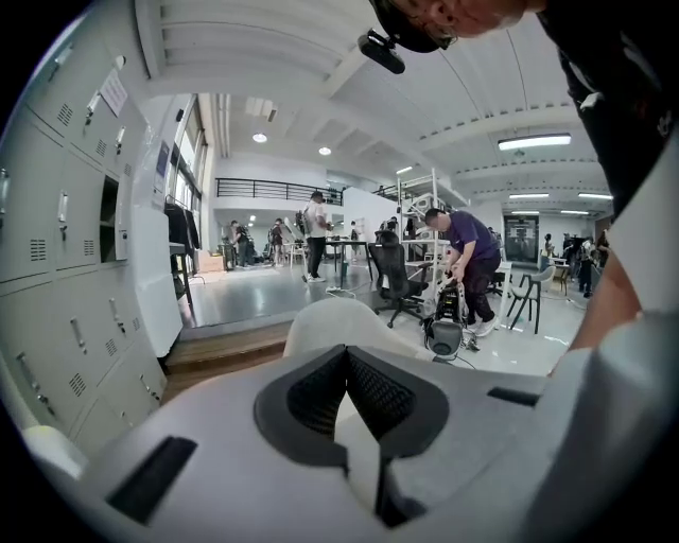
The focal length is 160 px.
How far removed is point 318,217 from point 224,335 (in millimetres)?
2046

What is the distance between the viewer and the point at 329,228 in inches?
104.47

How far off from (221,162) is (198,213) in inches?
97.18

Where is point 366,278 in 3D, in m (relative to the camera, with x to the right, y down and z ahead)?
(0.481, 0.188, 3.075)

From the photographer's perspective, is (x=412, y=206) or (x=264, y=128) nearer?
(x=412, y=206)

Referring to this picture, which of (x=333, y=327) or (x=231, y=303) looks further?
(x=231, y=303)

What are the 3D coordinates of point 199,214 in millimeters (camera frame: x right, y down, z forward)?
(-4479, -1711, 3944)

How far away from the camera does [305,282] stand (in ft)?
9.148

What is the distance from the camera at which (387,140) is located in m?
2.029

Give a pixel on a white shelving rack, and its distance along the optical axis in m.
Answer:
(419, 207), 2.027 m

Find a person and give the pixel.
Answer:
(467, 255)

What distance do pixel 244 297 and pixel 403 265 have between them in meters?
2.062

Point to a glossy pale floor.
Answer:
(255, 297)

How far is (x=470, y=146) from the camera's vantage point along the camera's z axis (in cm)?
209.0

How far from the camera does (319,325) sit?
17.73 inches

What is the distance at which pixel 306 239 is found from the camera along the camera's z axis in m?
2.646

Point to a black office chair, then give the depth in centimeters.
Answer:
[395, 279], 170.7 centimeters

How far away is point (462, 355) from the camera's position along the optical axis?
1289 millimetres

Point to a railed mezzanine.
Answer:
(270, 189)

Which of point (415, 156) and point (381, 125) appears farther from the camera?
point (415, 156)

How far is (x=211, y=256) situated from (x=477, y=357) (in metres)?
5.713

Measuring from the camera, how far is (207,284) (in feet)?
8.313
